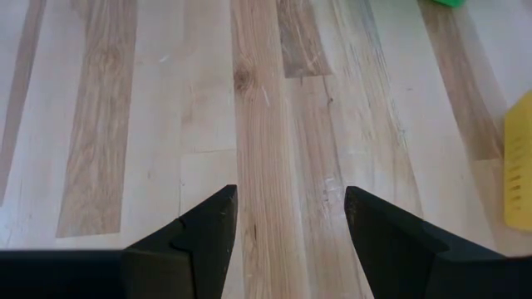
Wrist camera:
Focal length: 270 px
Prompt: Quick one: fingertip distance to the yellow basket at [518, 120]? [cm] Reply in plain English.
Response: Straight-line range from the fingertips to the yellow basket at [518, 120]: 19.3 centimetres.

